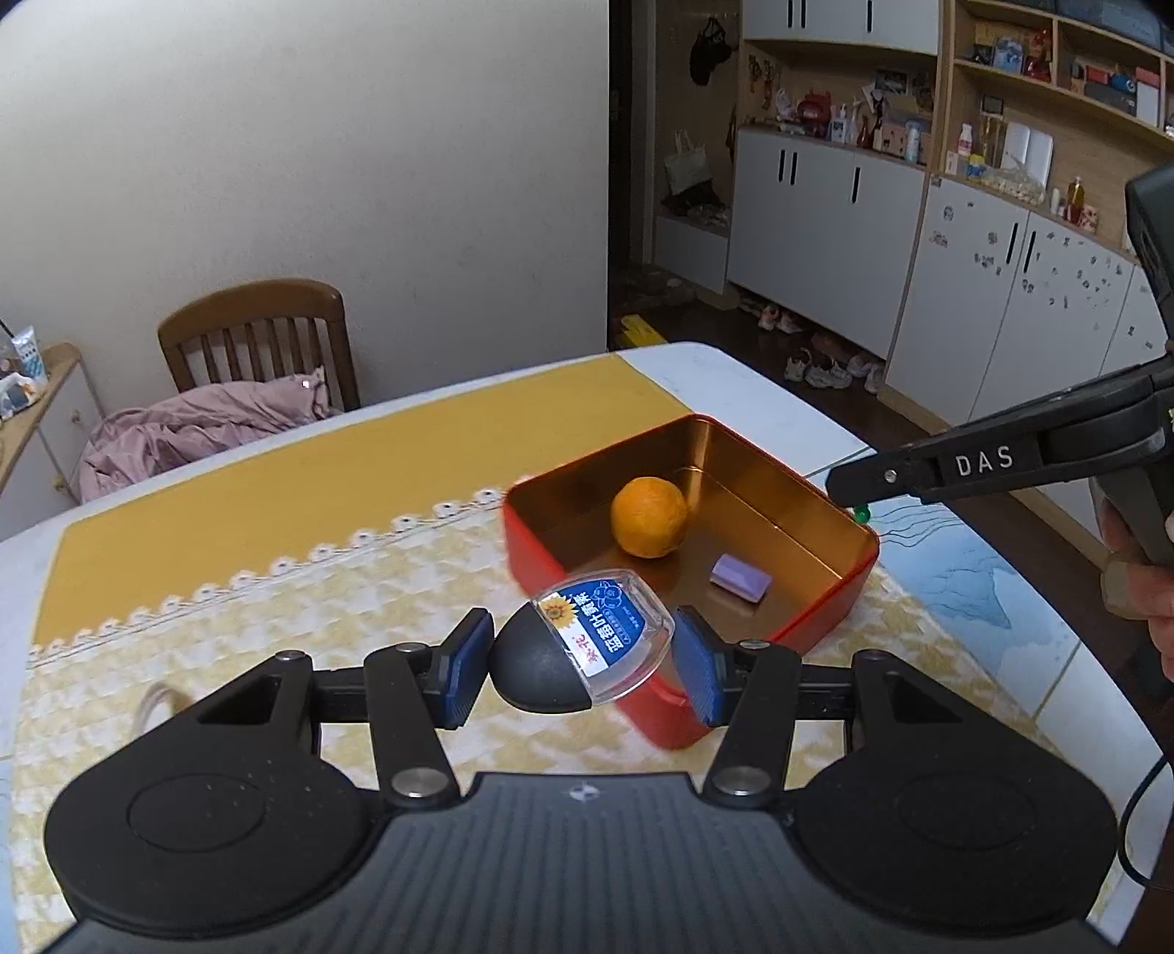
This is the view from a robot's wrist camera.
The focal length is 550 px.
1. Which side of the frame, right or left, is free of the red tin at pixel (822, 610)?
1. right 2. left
2
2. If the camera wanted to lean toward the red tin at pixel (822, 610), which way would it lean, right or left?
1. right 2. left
1
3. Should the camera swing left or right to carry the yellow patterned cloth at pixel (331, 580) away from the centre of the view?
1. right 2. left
1
